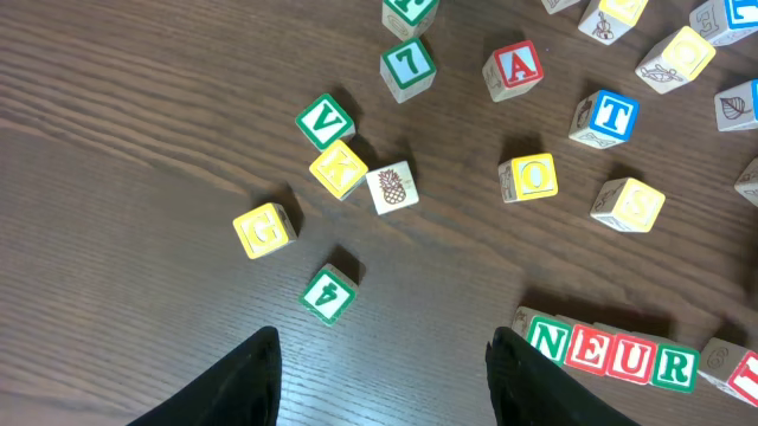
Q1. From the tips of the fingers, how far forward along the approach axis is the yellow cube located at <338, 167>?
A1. approx. 18.1 centimetres

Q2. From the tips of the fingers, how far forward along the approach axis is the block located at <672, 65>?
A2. approx. 22.0 centimetres

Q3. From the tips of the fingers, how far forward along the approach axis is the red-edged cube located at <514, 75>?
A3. approx. 21.4 centimetres

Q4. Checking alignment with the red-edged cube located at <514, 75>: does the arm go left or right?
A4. right

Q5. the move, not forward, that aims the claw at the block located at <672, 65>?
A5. 20.8 centimetres to the right / 4.8 centimetres up

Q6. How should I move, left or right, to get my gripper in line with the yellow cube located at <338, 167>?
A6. left

